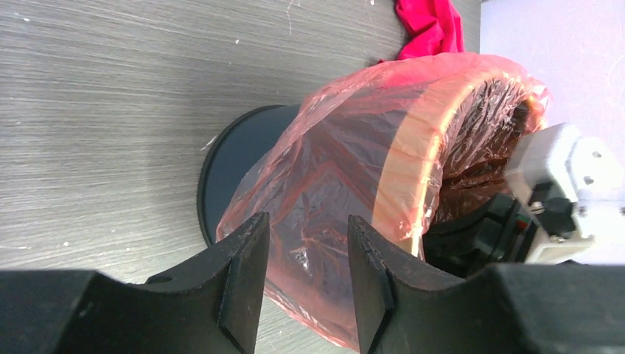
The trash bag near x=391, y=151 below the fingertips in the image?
No.
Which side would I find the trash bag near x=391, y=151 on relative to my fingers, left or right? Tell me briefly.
It's right for the trash bag near x=391, y=151.
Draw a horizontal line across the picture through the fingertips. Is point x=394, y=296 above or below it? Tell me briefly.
Point x=394, y=296 appears below the fingertips in the picture.
